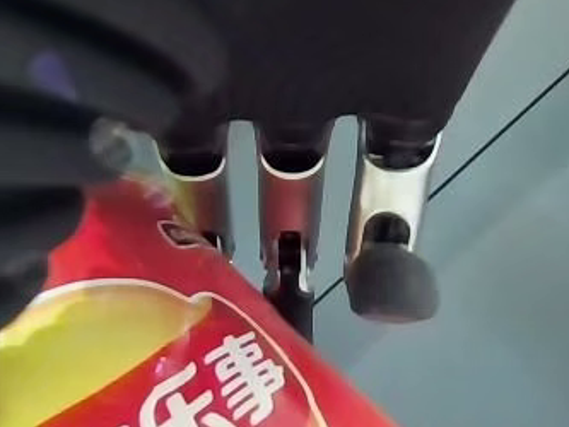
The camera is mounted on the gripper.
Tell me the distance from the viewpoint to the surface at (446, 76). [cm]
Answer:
approx. 8.7 cm
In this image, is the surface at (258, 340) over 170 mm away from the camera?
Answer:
no
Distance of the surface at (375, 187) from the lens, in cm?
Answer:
approx. 12.2 cm
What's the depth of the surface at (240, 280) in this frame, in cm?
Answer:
approx. 9.9 cm
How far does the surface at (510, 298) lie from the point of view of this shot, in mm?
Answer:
approx. 287 mm
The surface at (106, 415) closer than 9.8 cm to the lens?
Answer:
yes
